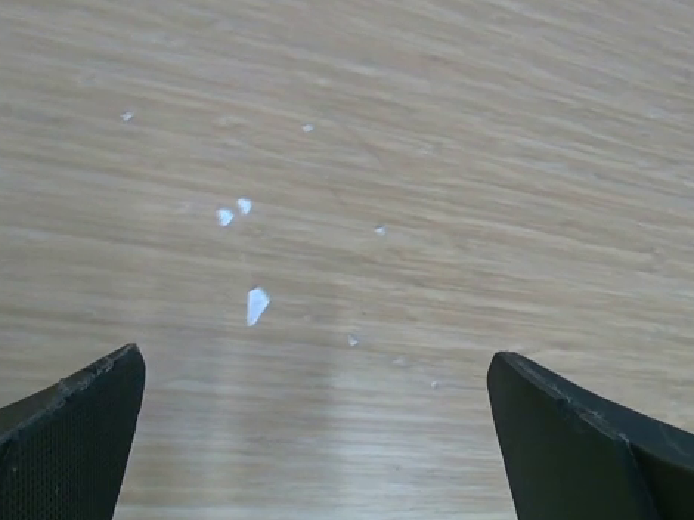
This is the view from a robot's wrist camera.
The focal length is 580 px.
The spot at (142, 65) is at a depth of 25.8 cm.
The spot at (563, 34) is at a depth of 35.6 cm.
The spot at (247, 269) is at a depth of 25.1 cm.
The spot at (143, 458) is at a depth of 21.7 cm.
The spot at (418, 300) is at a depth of 27.7 cm.
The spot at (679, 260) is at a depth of 34.5 cm.
